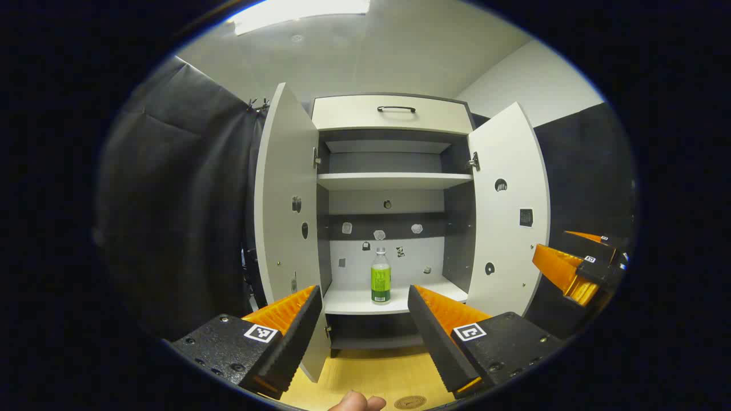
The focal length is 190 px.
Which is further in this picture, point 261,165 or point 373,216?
point 373,216

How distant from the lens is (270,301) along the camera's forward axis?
202 mm

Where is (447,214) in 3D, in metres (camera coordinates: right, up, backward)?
(0.336, -0.032, -0.685)

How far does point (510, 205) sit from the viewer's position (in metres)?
0.30

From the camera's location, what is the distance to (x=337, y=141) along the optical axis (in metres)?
0.57

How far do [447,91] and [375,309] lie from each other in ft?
8.00

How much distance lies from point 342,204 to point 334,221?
83mm

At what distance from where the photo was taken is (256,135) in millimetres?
771

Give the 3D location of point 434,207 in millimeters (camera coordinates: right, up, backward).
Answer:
(289, 2, -717)

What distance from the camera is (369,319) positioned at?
65.1 cm

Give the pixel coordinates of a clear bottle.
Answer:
(381, 277)

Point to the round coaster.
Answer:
(410, 402)

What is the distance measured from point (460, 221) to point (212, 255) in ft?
3.09

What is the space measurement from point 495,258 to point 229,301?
0.98m

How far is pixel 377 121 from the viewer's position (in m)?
0.46

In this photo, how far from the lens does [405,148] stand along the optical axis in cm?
65.9

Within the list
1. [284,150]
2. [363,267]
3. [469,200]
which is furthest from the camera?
[363,267]

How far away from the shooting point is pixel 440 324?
7.9 cm

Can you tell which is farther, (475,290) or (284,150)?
(475,290)

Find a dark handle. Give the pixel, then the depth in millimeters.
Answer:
(396,107), 449 millimeters
